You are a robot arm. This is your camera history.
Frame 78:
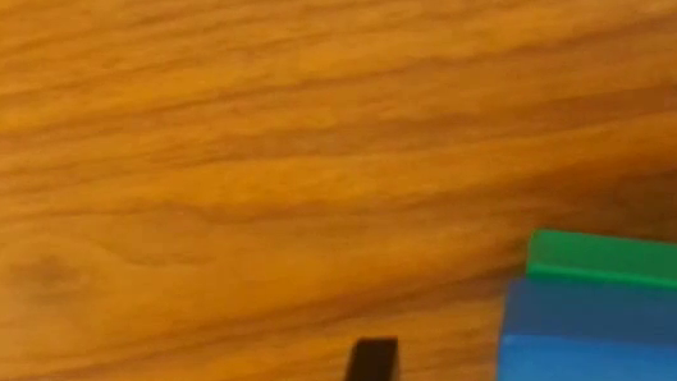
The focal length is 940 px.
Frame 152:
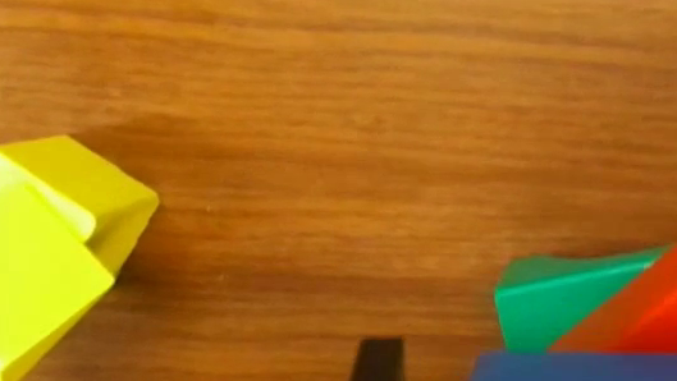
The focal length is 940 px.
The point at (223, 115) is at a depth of 9.1 inches.
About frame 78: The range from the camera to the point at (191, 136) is 8.3 inches.
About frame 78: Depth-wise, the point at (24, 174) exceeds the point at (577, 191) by 1.2 inches.
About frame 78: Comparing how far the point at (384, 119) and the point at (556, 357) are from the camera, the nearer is the point at (556, 357).
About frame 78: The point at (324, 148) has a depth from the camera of 8.1 inches.
